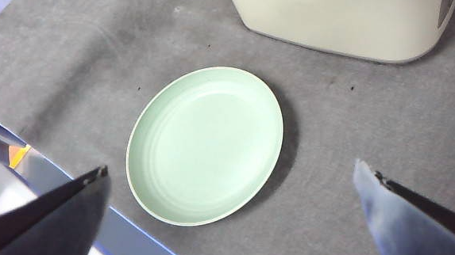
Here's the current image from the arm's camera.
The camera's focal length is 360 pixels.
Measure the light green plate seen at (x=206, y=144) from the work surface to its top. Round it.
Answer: It stands 2 cm high.
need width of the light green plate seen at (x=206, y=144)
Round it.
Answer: Maybe 20 cm.
